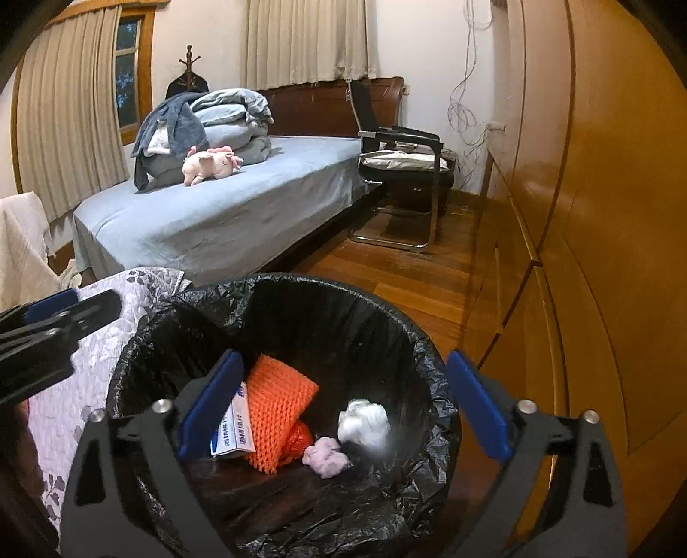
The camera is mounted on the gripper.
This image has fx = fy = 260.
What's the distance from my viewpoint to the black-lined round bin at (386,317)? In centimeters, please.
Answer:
29.1
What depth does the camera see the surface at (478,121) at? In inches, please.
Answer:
61.7
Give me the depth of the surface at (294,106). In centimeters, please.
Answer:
208.2
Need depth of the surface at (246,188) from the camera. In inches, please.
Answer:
36.0
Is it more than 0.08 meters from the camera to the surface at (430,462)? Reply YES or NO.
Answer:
YES.
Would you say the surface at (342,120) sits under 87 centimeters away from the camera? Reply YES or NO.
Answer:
NO.
